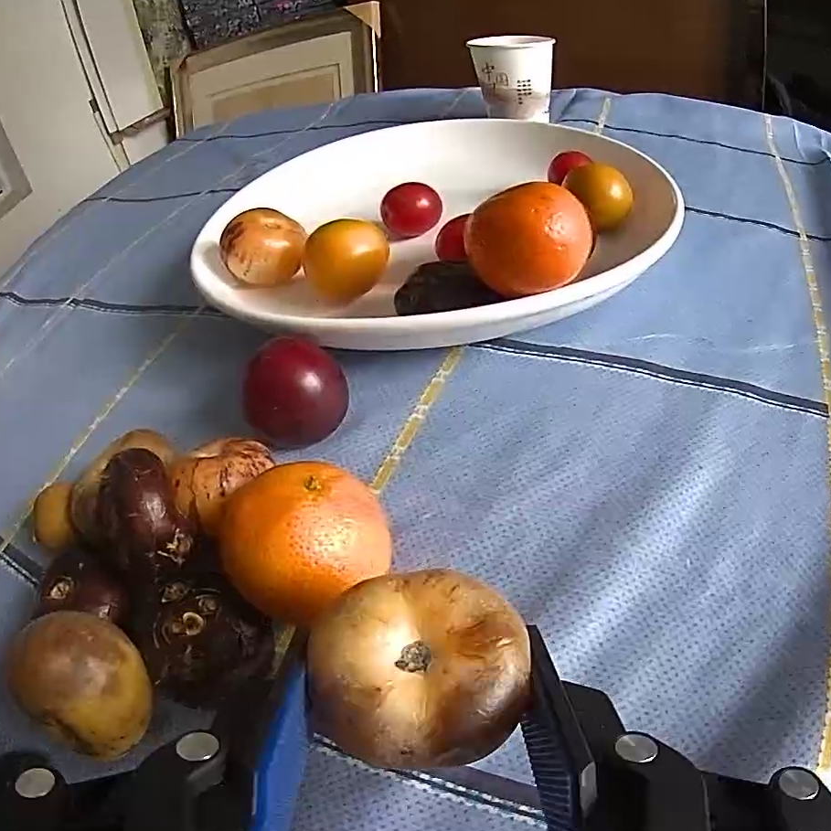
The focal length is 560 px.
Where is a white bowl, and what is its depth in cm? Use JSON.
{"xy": [645, 256], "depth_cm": 19.4}
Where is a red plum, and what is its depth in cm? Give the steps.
Pixel: (295, 390)
Opposite edges: (243, 397), (348, 387)
Size in pixels = √((348 − 243)² + (397 − 387)²) = 105 px
Physical size ≈ 3.8 cm
Depth = focal length × physical size / size in pixels = 560 × 3.8 / 105 = 20.3 cm
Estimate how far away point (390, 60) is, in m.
1.04
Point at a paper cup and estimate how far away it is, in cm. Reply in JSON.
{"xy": [513, 79], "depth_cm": 36.0}
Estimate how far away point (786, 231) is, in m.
0.26
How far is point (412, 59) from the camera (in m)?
1.02
